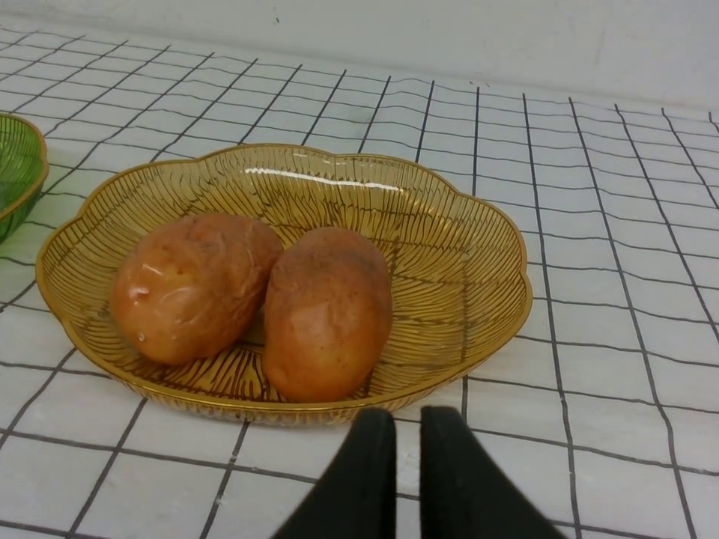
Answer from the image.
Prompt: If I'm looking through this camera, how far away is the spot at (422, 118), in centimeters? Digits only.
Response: 62.8

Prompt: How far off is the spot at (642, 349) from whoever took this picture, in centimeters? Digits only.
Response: 37.5

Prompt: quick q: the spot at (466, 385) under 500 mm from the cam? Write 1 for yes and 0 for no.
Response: 1

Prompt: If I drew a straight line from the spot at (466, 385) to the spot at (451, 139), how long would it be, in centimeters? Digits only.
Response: 31.1

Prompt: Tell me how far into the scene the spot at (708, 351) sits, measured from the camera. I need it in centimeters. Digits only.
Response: 37.8

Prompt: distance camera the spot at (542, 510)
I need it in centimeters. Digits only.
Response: 28.2

